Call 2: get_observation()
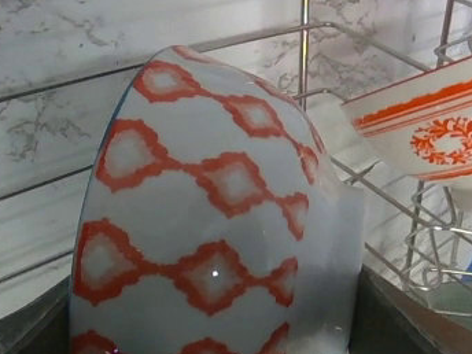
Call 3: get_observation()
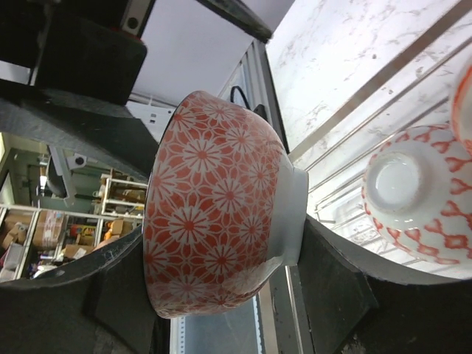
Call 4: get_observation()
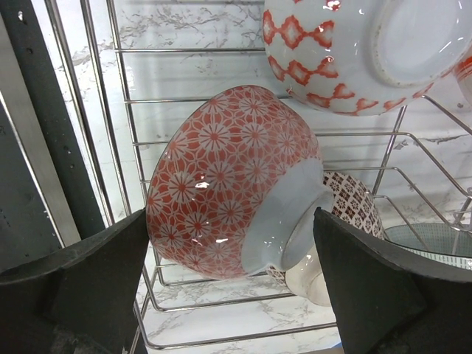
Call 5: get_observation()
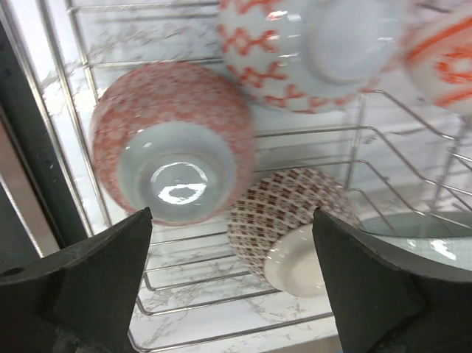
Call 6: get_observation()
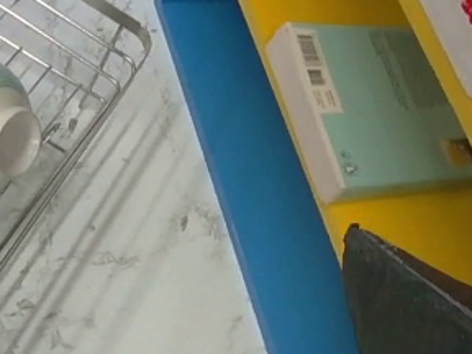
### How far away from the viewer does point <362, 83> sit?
467 millimetres from the camera.

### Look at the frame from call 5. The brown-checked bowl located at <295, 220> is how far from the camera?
Maybe 208 millimetres.

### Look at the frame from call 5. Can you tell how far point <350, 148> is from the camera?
Depth: 274 millimetres.

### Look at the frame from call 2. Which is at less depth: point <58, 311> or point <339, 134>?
Point <58, 311> is nearer.

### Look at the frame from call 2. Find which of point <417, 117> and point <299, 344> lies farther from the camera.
The farther one is point <417, 117>.

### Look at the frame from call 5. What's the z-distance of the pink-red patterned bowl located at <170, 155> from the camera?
It's roughly 153 millimetres from the lens.

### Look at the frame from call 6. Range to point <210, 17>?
The camera is 650 millimetres from point <210, 17>.

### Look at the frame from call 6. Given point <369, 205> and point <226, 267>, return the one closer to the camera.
Point <369, 205>.

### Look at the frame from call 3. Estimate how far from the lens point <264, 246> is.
That's 113 millimetres.

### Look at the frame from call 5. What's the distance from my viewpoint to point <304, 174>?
That's 233 millimetres.

